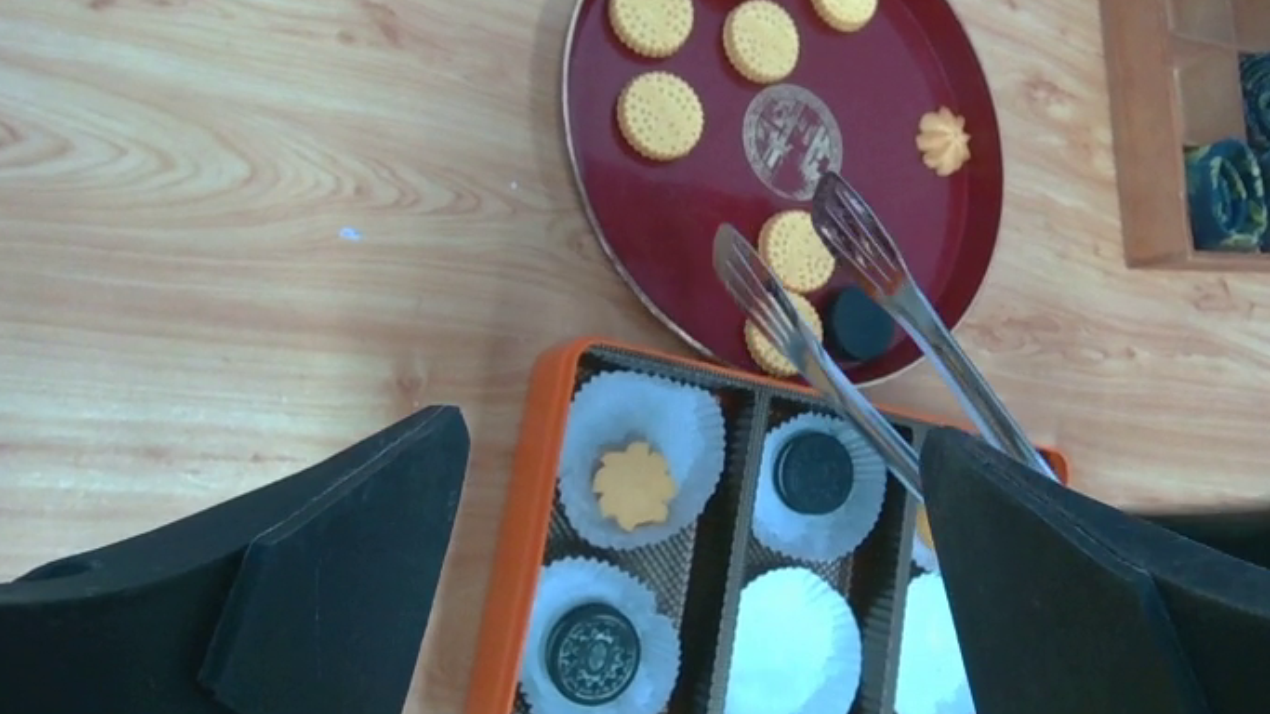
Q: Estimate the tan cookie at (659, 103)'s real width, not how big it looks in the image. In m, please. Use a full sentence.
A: Width-wise, the tan cookie at (659, 103) comes in at 0.05m.
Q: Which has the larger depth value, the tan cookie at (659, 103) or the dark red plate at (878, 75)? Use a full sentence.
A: Checking the tan cookie at (659, 103) against the dark red plate at (878, 75), the farther from the camera turns out to be the dark red plate.
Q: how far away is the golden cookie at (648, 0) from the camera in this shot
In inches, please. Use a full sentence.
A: In this image, the depth of the golden cookie at (648, 0) is roughly 17in.
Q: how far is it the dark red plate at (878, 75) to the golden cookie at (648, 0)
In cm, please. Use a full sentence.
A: The distance of the dark red plate at (878, 75) from the golden cookie at (648, 0) is about 17cm.
